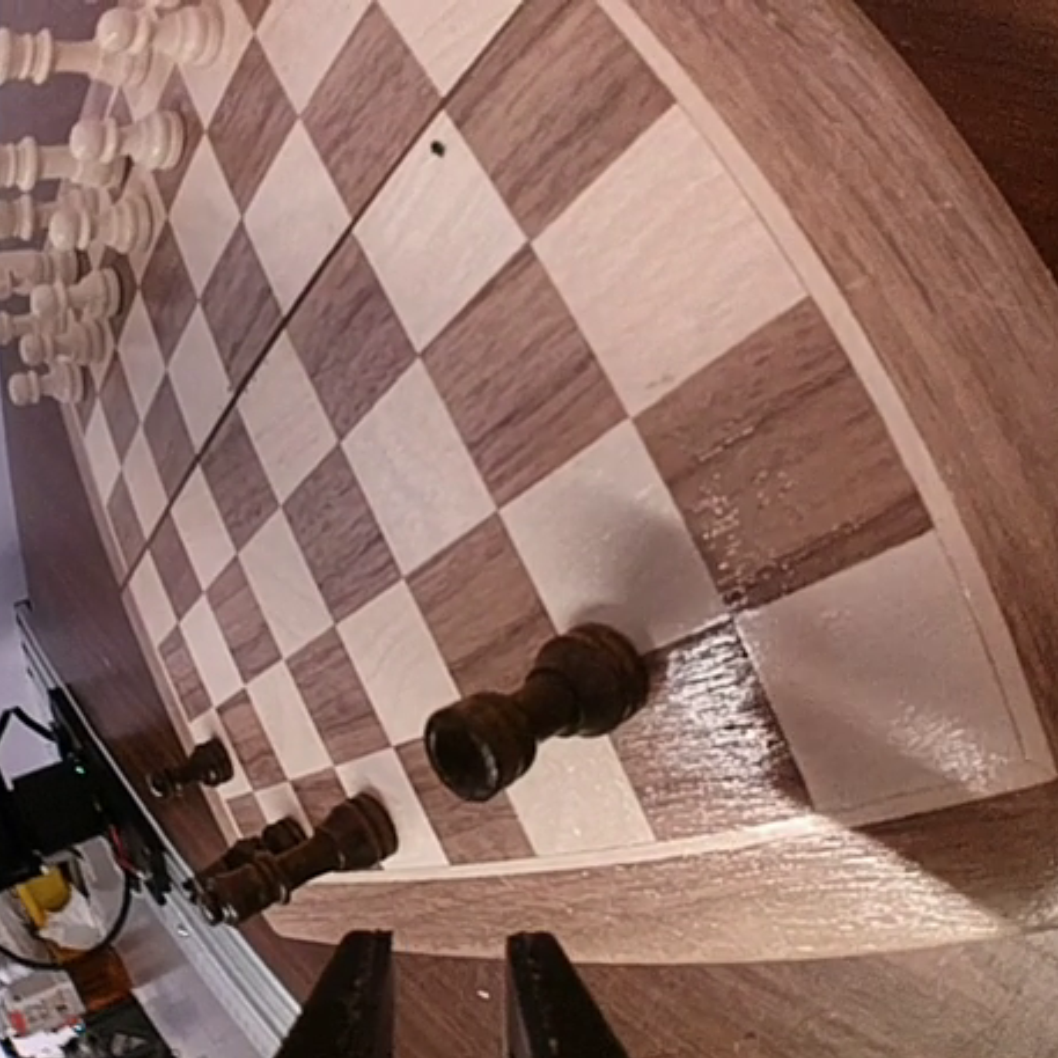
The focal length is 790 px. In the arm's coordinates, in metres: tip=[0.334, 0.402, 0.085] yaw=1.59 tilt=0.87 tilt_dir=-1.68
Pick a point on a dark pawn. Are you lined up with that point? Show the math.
Dark pawn: at (586, 684)
Spot straight below the gripper: (646, 831)
Error right in the image ≈ -0.005 m
Error up in the image ≈ 0.029 m
Image right, in the arm's axes = (cos(yaw), sin(yaw)) = (cos(1.59), sin(1.59)) = (-0.019, 1.000)
Image up, in the arm's axes = (-sin(yaw), cos(yaw)) = (-1.000, -0.019)
Move = error right * image right + error up * image up = -0.005 * (-0.019, 1.000) + 0.029 * (-1.000, -0.019) = (-0.029, -0.006) m
Goal = tip + move = (0.334, 0.402) + (-0.029, -0.006) = (0.305, 0.396) m
Length of the move = sqrt((-0.029)^2 + (-0.006)^2) = 0.030 m
Lined up (within 0.02 m)? 0.030 >= 0.02, so no
